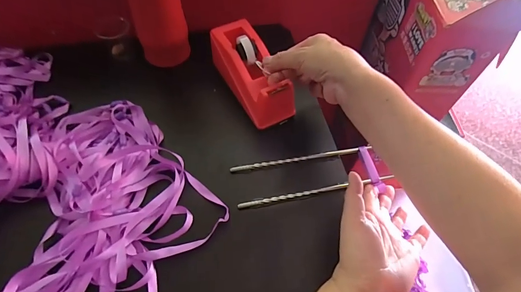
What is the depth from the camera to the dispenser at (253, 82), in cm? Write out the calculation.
Opposite edges: (220, 25), (284, 120)
True size across the line of sight ≈ 15.8 cm
Size in the image = √((284 - 220)² + (120 - 25)²) = 115 px
Focal length ≈ 320 px
Distance from the camera = focal length · true size / size in the image = 320 · 15.8 / 115 = 44.0 cm
